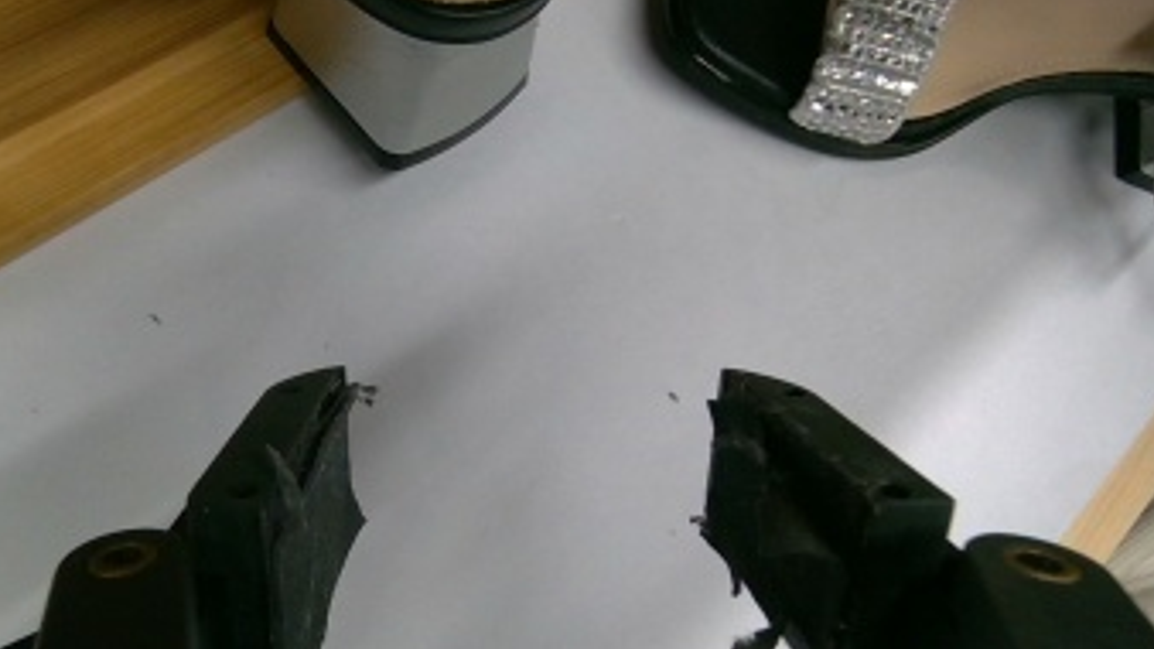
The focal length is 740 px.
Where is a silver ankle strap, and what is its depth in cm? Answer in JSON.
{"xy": [889, 15], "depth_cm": 19.9}
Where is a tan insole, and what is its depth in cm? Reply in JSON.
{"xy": [1032, 29], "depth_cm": 23.6}
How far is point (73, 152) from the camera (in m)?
0.168
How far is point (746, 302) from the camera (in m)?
0.217
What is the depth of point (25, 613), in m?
0.156
